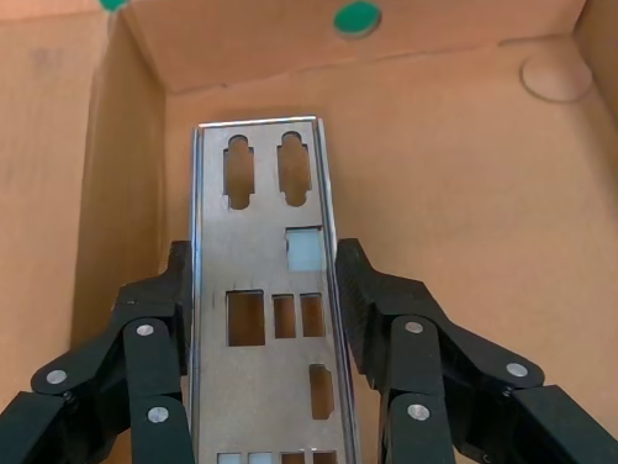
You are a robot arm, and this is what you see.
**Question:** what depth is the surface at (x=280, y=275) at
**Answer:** around 16 cm

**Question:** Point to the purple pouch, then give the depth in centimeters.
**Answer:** not in view

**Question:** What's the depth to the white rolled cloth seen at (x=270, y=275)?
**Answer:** not in frame

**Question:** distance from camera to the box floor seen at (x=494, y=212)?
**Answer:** around 21 cm

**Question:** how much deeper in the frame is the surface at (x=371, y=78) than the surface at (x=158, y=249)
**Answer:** around 4 cm

